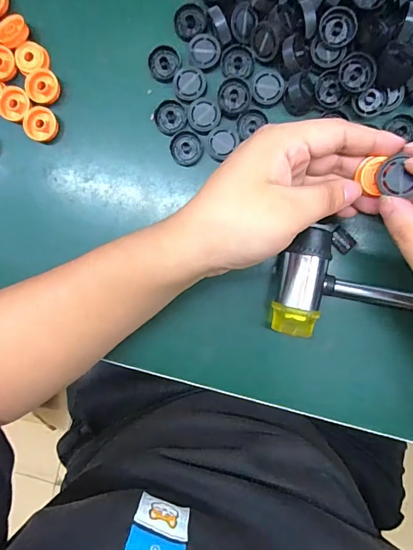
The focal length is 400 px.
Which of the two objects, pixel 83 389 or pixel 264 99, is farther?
pixel 83 389

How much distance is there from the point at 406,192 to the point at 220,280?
144mm

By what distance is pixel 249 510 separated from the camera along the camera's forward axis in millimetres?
301

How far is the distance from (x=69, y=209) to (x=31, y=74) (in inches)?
4.21

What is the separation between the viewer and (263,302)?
31.7 cm

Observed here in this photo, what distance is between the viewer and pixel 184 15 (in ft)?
1.00

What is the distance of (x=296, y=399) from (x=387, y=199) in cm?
17.3

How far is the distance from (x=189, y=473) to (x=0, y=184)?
283 millimetres

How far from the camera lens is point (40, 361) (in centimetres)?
26.3

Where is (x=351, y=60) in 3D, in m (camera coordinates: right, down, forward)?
(0.103, -0.153, 0.284)

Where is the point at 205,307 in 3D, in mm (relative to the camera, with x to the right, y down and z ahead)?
(-1, 26, 318)

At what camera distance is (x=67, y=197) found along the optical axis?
32.7 centimetres

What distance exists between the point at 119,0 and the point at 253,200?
220 mm

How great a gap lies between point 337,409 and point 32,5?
1.323ft

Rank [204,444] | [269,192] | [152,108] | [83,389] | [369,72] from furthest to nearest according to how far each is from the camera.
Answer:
[83,389], [204,444], [152,108], [369,72], [269,192]

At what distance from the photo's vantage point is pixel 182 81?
0.30 metres

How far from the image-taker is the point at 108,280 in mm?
242

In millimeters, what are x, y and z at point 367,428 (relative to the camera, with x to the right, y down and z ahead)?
(128, 122, 317)

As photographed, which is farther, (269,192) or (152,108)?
(152,108)

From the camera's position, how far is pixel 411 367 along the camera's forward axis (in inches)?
12.16

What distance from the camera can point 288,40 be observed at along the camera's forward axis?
28.4cm

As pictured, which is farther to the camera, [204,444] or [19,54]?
[204,444]

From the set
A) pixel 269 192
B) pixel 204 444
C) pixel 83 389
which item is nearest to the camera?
pixel 269 192
